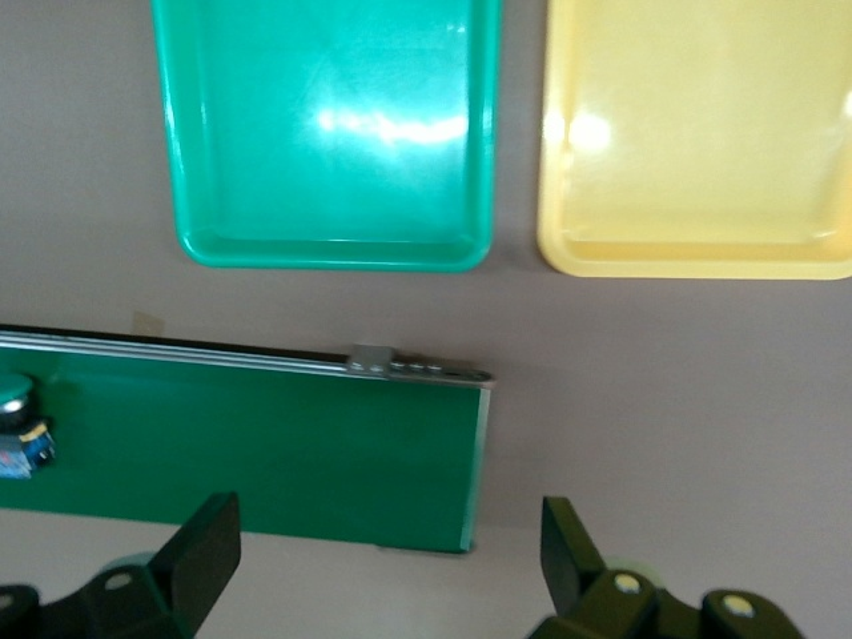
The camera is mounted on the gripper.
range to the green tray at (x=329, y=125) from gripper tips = 0.33m.
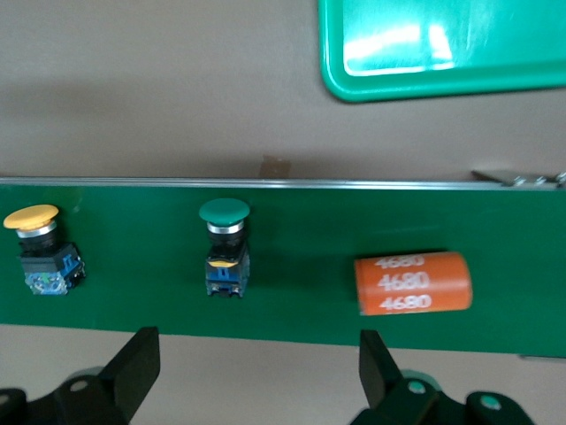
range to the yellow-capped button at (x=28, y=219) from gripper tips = 0.23m.
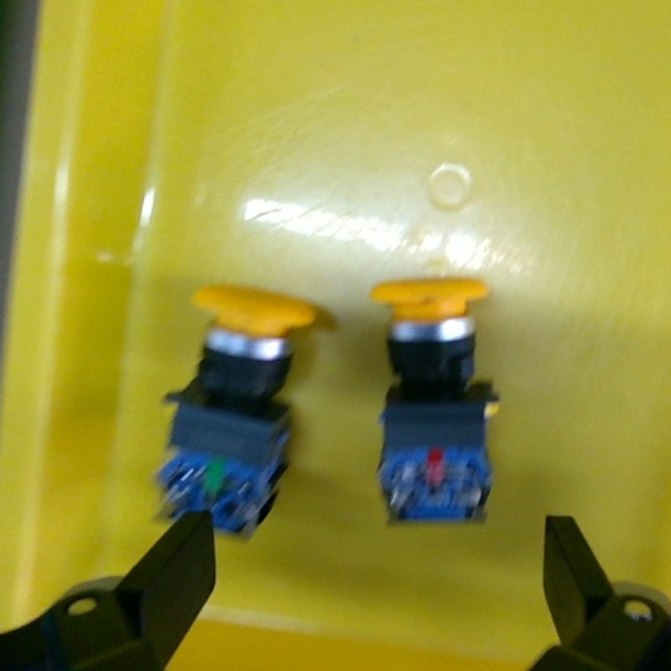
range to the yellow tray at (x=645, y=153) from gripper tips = 0.15m.
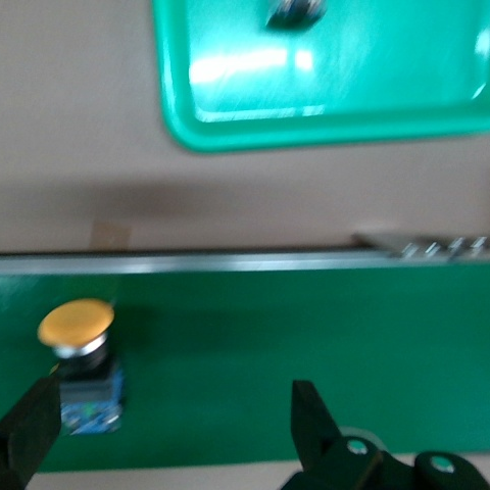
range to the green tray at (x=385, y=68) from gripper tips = 0.26m.
